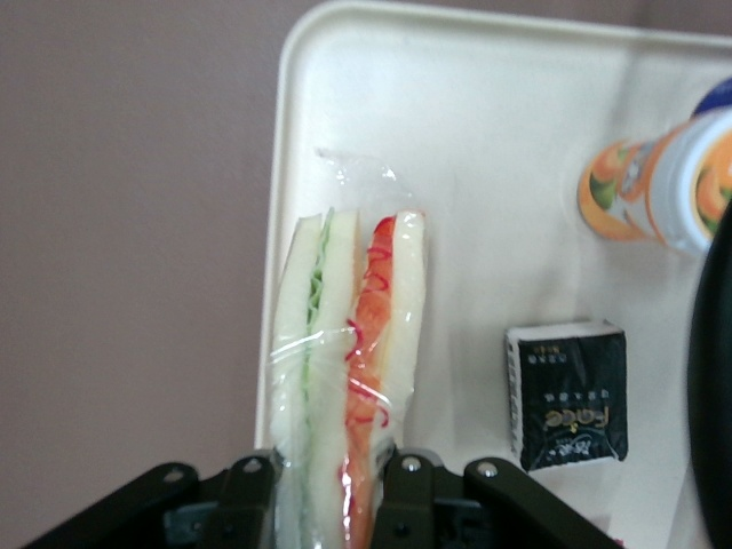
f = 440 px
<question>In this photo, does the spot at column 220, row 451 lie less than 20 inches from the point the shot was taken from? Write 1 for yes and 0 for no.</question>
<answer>1</answer>
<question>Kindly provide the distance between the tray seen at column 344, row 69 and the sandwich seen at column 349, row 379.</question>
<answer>6.2 inches</answer>
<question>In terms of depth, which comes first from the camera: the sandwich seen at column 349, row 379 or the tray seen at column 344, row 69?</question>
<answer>The sandwich</answer>
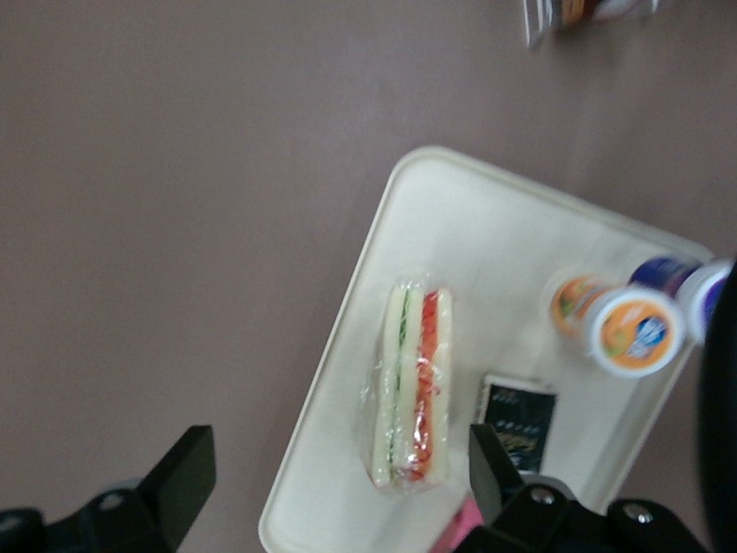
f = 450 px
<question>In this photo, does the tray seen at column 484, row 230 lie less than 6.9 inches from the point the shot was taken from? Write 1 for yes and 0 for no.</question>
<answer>0</answer>
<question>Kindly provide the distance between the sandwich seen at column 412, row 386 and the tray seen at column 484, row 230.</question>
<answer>5.2 inches</answer>
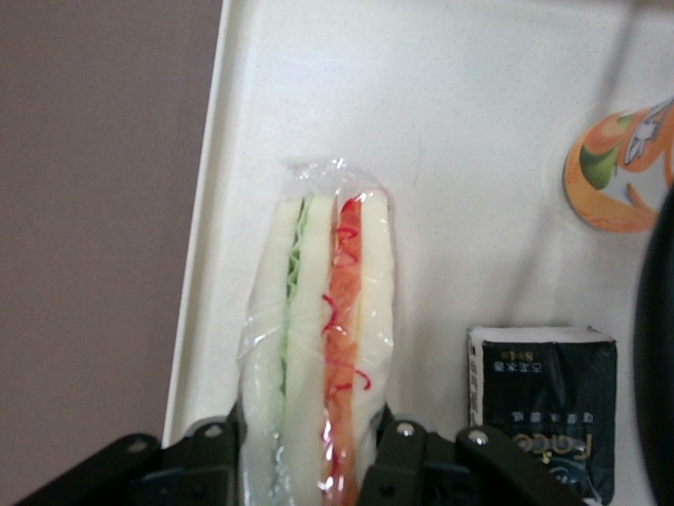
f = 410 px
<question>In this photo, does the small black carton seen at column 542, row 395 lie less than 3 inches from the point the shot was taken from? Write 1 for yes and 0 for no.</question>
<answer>0</answer>
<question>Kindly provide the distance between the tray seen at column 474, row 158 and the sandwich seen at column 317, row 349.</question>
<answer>4.3 inches</answer>
